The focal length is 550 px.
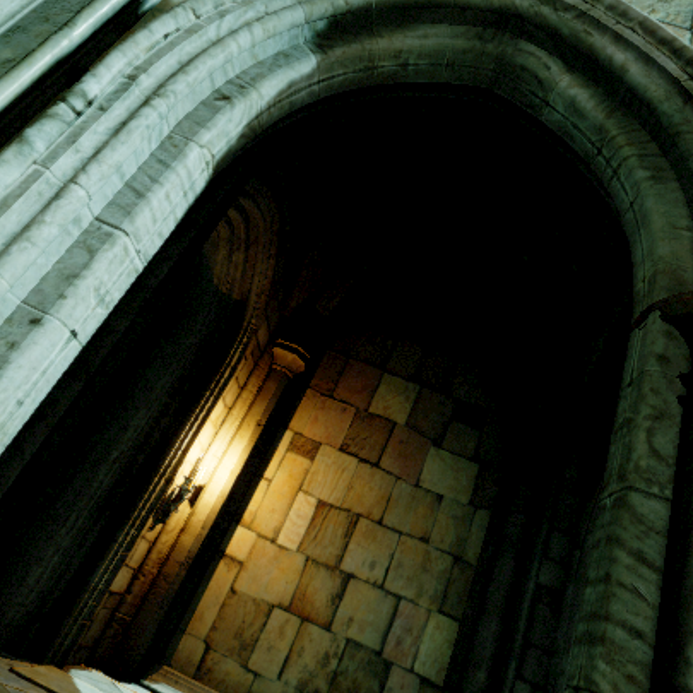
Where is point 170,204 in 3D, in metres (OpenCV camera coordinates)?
(-0.90, -0.73, 2.81)

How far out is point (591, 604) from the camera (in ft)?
6.62

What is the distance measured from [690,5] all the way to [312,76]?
2423 mm

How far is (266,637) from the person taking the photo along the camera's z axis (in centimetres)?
703

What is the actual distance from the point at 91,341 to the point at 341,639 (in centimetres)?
556

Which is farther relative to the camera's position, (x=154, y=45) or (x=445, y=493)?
(x=445, y=493)

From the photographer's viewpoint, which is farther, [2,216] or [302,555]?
[302,555]

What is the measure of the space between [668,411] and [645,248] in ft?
3.21

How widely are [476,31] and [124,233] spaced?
2.52 meters

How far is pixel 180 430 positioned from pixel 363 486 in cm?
279

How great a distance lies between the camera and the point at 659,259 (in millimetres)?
2621

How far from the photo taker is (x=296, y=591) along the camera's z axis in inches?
287

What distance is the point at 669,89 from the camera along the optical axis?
2924 millimetres

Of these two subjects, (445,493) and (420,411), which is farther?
(420,411)

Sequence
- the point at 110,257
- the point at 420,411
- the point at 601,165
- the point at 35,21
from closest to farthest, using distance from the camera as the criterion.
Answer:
the point at 110,257 < the point at 35,21 < the point at 601,165 < the point at 420,411

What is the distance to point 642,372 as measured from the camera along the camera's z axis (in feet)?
7.73

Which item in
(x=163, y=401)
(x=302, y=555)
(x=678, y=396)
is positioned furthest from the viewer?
(x=302, y=555)

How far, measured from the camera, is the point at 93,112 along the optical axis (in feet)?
8.55

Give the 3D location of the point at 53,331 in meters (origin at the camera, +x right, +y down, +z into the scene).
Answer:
(-1.24, -0.07, 2.36)

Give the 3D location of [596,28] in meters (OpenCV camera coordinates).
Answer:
(1.48, -1.88, 3.15)

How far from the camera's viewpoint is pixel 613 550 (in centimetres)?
200

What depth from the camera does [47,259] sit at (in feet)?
7.96

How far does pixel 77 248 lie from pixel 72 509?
4.22 metres
